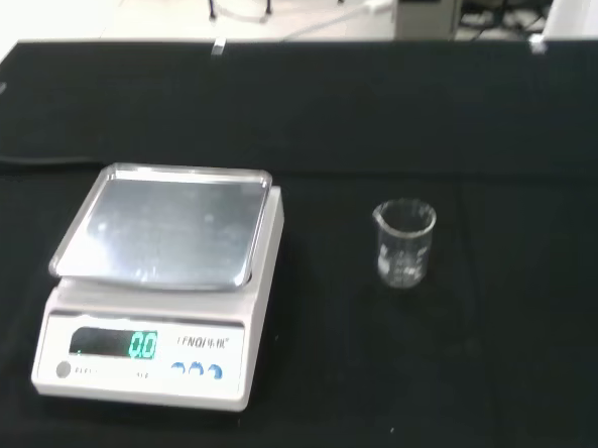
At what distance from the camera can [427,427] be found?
0.513 meters

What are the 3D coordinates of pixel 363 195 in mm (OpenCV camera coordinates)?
(76, -34, 723)

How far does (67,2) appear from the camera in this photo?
2672 mm

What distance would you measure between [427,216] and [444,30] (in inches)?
71.94

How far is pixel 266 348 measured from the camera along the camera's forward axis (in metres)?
0.574

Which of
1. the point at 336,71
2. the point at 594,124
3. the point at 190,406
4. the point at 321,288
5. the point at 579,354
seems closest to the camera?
the point at 190,406

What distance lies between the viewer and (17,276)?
25.54 inches

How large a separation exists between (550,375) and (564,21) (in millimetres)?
1173

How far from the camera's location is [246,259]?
557 mm

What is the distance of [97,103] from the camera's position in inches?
34.80

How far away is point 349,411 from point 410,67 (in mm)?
579

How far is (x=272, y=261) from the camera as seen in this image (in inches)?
24.54

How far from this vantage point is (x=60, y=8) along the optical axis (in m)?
2.622

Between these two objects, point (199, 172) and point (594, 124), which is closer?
point (199, 172)

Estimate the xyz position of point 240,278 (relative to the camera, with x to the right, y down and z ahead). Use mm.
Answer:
(-51, 48, 540)

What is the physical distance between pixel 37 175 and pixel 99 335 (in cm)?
31.8

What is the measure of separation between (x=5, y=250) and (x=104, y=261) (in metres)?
0.184

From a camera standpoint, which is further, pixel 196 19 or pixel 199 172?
pixel 196 19

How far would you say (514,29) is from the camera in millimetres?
2366

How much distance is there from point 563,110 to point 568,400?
447 millimetres

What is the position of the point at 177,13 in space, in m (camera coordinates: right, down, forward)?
(-0.512, -0.892, 2.611)

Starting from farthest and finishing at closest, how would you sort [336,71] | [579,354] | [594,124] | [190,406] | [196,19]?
[196,19] > [336,71] > [594,124] > [579,354] > [190,406]

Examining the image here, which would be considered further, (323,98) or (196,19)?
(196,19)
